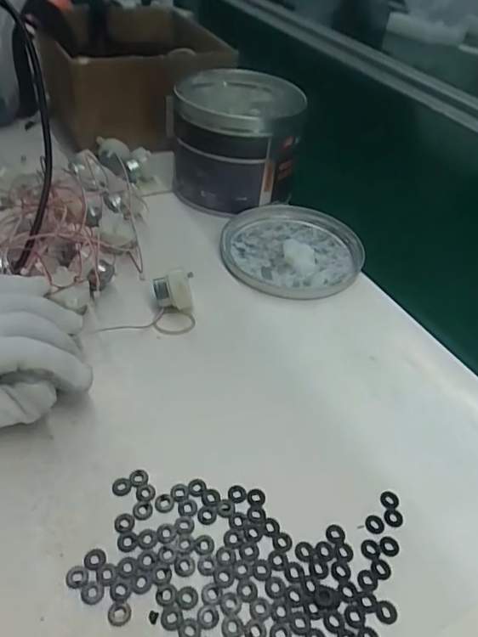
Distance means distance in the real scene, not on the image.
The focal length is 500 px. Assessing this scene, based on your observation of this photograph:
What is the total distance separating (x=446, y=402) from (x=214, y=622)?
8.17 inches

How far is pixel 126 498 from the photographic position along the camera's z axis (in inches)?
11.01

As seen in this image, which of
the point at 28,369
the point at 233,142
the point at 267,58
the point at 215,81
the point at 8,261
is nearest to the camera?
the point at 28,369

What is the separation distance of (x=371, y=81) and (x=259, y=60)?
0.474 ft

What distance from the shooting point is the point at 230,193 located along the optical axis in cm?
49.0

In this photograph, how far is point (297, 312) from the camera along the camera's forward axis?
409 mm

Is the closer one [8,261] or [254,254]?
[8,261]

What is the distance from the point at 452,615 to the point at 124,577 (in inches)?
6.54

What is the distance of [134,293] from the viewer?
40.7 centimetres

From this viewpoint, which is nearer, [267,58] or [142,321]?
[142,321]

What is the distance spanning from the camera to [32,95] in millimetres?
561

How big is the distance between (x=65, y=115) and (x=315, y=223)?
1.002ft

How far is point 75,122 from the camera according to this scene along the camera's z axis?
1.808ft

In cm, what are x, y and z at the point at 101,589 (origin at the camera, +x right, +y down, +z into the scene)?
(-6.7, 13.3, 24.4)

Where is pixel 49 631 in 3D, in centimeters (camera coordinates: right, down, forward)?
(-8.7, 14.4, 22.9)

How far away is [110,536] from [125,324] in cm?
15.7

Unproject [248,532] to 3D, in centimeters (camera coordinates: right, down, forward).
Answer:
(0.5, 11.7, 27.4)

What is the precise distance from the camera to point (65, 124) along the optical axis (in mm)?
568

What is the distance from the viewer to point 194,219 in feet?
1.677

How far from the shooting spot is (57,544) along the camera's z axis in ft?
0.844

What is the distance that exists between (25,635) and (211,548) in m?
0.093

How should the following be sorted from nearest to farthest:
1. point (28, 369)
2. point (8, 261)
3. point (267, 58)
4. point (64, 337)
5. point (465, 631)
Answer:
point (465, 631)
point (28, 369)
point (64, 337)
point (8, 261)
point (267, 58)
